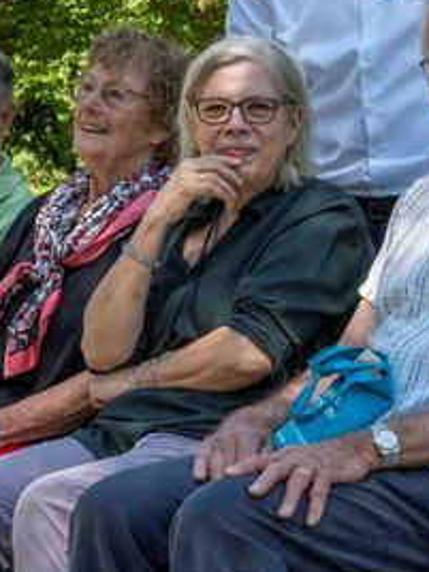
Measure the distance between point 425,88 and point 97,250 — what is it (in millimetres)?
889

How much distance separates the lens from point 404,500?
3536 millimetres

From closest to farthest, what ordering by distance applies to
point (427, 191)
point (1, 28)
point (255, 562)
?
point (255, 562), point (427, 191), point (1, 28)

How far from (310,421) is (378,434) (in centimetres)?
23

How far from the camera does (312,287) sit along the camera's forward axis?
13.9 ft

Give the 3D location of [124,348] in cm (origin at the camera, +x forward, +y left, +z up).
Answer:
(446, 20, -14)

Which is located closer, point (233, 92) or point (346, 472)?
point (346, 472)

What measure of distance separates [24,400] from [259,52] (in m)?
1.04

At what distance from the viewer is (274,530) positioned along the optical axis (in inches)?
134

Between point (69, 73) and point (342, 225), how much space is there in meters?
16.9

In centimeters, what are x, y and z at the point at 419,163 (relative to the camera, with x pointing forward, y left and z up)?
(471, -48, 29)

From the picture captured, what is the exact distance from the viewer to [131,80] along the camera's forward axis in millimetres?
4949

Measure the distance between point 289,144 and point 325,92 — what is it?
17.5 inches

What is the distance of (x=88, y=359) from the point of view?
178 inches

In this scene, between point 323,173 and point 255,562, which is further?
point 323,173

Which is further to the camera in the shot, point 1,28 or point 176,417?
point 1,28

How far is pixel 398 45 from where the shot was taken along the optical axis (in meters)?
4.69

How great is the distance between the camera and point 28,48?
2007 cm

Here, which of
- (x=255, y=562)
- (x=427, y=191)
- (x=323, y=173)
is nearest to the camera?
(x=255, y=562)

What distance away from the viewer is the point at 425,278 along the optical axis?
392 centimetres

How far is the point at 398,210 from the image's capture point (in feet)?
13.6

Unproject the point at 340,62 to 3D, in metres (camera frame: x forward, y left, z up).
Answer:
(4.74, -0.30, 0.53)

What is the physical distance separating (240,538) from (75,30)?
672 inches
